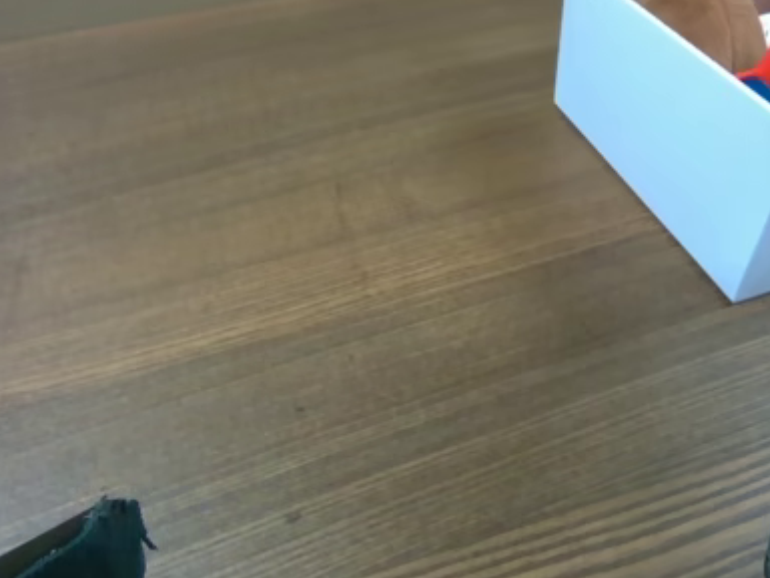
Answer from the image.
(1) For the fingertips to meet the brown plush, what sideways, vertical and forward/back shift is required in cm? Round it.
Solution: right by 12 / up by 7 / forward by 28
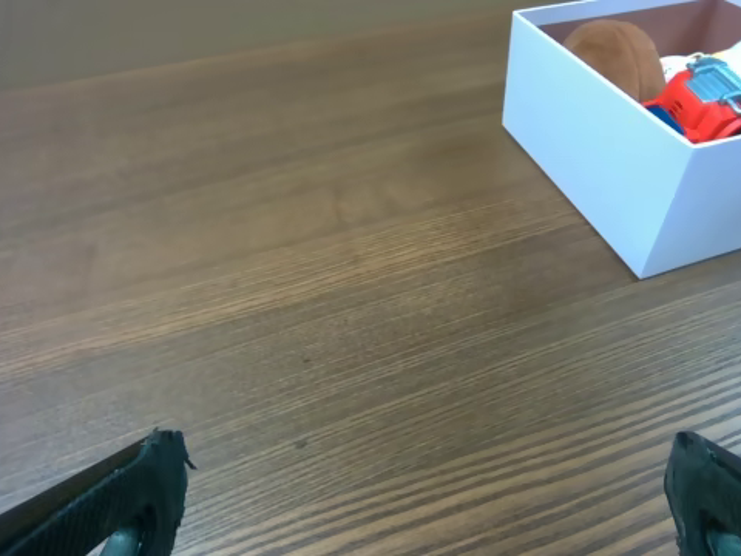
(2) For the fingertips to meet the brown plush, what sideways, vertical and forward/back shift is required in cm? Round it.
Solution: right by 12 / up by 7 / forward by 29
